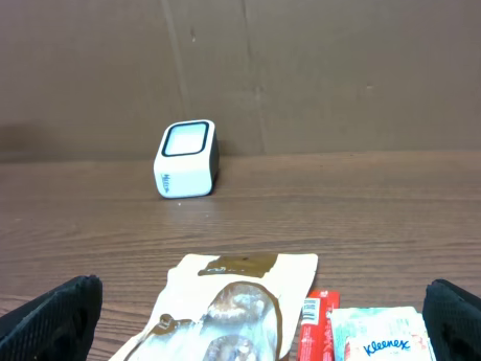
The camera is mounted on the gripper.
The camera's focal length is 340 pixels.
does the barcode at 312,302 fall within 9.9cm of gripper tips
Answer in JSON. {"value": false}
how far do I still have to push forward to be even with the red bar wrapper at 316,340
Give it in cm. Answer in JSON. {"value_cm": 12.0}
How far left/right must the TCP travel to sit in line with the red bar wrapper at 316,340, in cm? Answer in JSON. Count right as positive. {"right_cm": 4.2}
